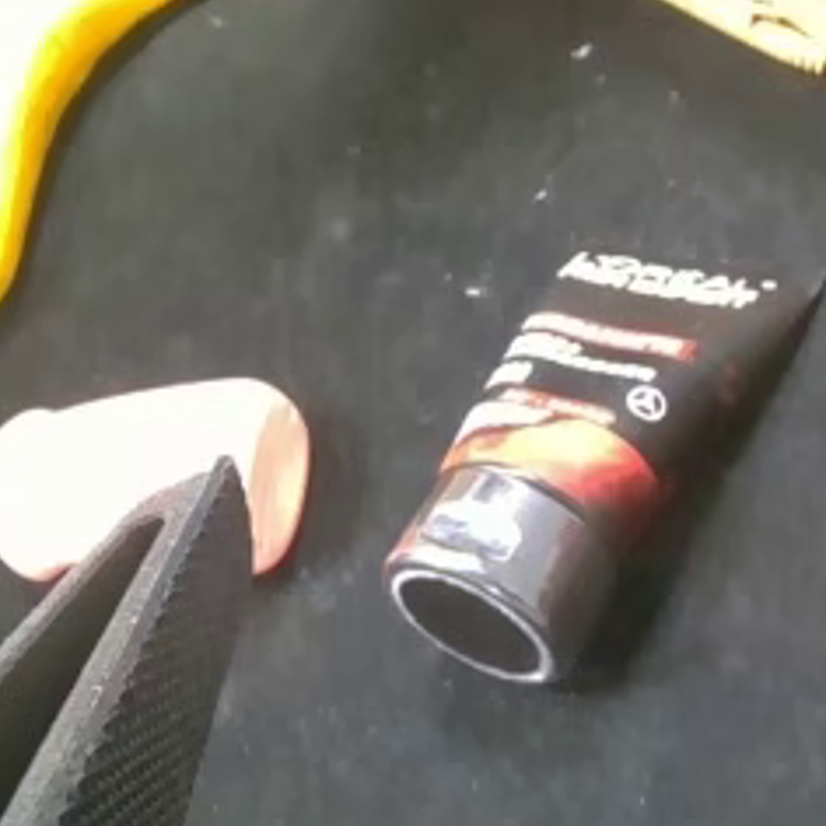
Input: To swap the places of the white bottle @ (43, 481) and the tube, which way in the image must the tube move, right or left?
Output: Left.
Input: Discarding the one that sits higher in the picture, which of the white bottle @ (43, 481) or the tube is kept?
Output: The white bottle.
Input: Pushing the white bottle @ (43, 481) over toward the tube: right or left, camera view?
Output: Right.
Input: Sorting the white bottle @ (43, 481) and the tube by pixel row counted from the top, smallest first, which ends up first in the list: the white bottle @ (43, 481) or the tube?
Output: The tube.
